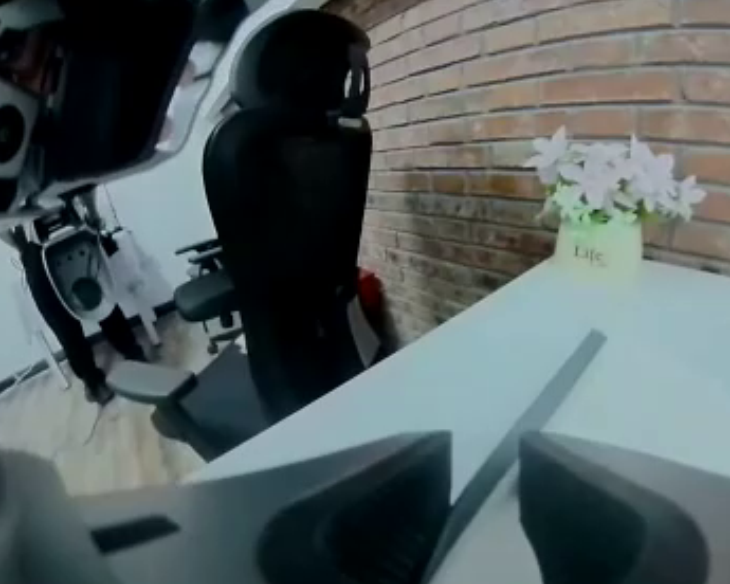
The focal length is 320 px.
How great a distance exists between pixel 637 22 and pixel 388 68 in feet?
2.06

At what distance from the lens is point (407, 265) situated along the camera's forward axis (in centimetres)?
98.3

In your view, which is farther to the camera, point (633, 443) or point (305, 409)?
point (305, 409)

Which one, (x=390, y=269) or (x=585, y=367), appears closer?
(x=585, y=367)

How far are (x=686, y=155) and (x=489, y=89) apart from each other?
1.300ft

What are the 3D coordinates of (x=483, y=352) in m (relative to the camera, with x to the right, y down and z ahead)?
(0.107, 0.058, 0.279)

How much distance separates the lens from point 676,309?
0.24 metres

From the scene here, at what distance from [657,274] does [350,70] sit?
59.5 cm

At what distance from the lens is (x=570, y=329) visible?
27.1cm

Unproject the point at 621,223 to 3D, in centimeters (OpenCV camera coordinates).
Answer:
(28.3, -7.8, 27.4)

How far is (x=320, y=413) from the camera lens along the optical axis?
0.863ft

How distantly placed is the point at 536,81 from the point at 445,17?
287mm

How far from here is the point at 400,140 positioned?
0.81 metres

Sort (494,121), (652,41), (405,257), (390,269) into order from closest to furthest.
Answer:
1. (652,41)
2. (494,121)
3. (405,257)
4. (390,269)

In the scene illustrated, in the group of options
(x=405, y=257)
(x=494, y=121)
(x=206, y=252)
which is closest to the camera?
(x=494, y=121)

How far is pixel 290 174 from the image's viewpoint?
19.75 inches

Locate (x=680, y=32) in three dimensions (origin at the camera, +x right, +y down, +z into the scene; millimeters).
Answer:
(405, -379, 214)

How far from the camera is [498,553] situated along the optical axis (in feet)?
0.43

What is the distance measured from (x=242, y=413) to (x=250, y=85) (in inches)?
25.28

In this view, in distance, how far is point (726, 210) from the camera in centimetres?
25.0

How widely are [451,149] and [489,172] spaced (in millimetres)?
120

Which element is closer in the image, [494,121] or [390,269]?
[494,121]

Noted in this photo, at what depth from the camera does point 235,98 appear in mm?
421
